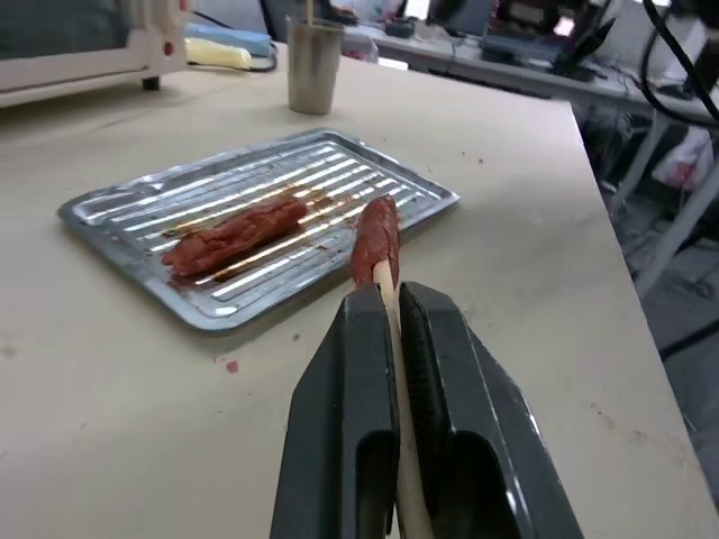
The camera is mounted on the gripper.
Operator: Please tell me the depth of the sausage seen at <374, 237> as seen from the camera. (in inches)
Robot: approx. 5.2 inches
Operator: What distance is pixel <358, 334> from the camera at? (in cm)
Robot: approx. 7.4 centimetres
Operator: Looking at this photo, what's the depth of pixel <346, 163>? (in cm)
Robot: approx. 35.3 centimetres
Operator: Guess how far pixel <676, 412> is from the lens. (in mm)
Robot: approx. 186 millimetres
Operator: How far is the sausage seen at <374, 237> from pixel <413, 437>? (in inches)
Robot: approx. 2.9 inches
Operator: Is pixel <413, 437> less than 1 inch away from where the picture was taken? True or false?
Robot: false
